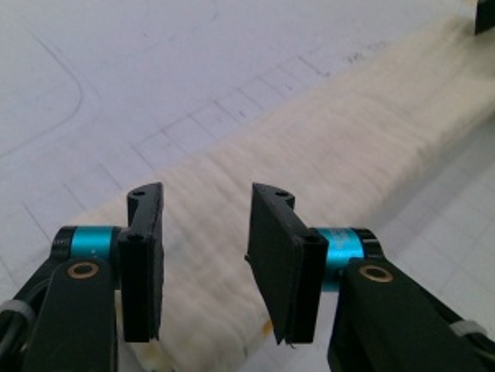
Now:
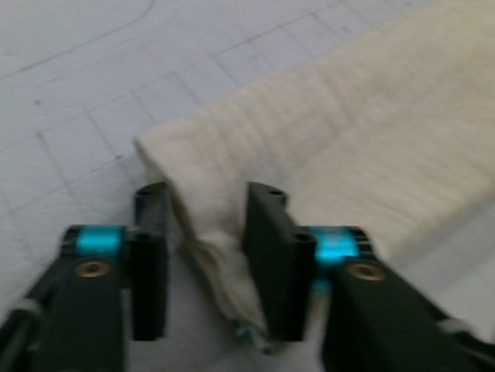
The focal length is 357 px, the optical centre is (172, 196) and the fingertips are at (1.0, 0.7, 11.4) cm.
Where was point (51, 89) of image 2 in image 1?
out of view
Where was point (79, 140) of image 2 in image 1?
[20, 233]
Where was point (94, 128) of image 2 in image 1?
[32, 221]
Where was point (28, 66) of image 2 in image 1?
out of view
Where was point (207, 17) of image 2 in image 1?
[127, 111]
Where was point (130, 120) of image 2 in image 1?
[63, 210]
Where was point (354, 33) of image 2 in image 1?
[248, 117]
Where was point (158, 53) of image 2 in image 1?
[86, 148]
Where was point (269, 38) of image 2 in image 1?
[179, 126]
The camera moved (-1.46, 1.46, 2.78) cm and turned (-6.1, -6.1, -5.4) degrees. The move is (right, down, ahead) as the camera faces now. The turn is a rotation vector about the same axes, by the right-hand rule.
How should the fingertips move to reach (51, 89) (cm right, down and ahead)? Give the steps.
Match in image 1: out of view, so can't triangulate
Estimated depth ≈ 13.9 cm
Right of the camera = (x − centre x) × depth / focal length = (51 − 172) × 13.9 / 357 = -4.7 cm
Down from the camera = (y − centre y) × depth / focal length = (89 − 196) × 13.9 / 357 = -4.2 cm
From the fingertips = (right, down, depth) − fingertips = (-4.7, -4.2, 13.9) − (1.0, 0.7, 11.4) = (-5.7, -4.9, 2.5) cm
Between the fingers? no
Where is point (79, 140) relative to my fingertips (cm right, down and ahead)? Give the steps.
Match in image 1: (20, 233)
Lens distortion: small
Without the rotation = (20, 233) rotated by (6.1, 6.1, 5.4) degrees = (63, 182)
Disparity in y = 182 − 140 = 42 px
Pixels from centre = 182 − 196 = -14 px
Depth = (focal length × move down − pixels from centre × move ahead) / disparity = (357 × 1.46 − (-14) × 2.78) / 42 = (521.22 − (-38.92)) / 42 = 560.14 / 42 = 13.3 cm
Right of the camera = (x − centre x) × depth / focal length = (79 − 172) × 13.3 / 357 = -3.5 cm
Down from the camera = (y − centre y) × depth / focal length = (140 − 196) × 13.3 / 357 = -2.1 cm
From the fingertips = (right, down, depth) − fingertips = (-3.5, -2.1, 13.3) − (1.0, 0.7, 11.4) = (-4.5, -2.8, 1.9) cm
Between the fingers? no
